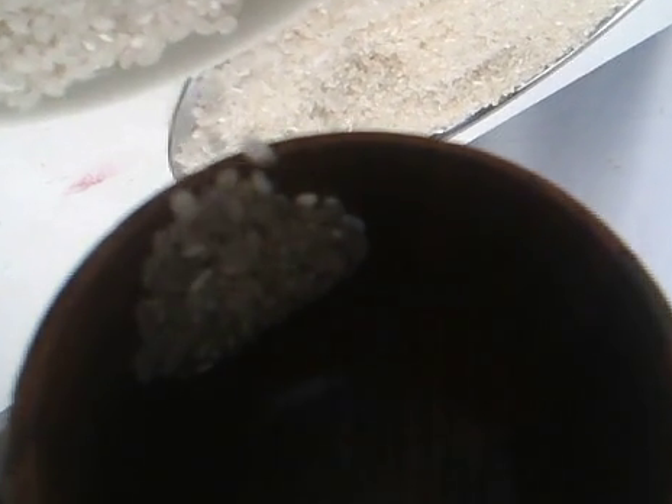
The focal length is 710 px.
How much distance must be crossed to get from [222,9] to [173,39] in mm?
11

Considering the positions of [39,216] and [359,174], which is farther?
[39,216]

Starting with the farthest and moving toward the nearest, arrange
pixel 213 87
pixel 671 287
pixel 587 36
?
pixel 671 287 > pixel 587 36 > pixel 213 87

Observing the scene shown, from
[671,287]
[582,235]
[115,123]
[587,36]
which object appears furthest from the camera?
[671,287]

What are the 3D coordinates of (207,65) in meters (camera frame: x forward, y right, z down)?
(0.146, -0.026, -0.038)

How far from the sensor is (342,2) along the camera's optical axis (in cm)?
18.5

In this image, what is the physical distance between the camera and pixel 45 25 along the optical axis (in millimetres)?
116

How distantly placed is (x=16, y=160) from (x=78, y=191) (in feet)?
0.153

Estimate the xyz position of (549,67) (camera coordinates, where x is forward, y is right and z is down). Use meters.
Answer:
(0.351, 0.105, -0.091)

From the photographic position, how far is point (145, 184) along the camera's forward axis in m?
0.325

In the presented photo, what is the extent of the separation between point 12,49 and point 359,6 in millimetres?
104

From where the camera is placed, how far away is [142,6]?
4.92 inches

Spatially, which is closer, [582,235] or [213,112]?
[582,235]

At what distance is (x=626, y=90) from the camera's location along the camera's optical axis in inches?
29.46

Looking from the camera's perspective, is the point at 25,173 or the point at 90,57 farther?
the point at 25,173

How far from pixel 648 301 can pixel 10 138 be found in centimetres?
21.2

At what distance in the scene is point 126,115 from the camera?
25.9 centimetres

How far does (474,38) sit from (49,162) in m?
0.170

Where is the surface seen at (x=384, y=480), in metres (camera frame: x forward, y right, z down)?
(0.126, 0.009, 0.040)

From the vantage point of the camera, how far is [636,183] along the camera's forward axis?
74.5 centimetres

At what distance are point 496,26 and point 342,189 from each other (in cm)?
20.6

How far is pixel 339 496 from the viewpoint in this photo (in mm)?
125

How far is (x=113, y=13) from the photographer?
0.401 feet
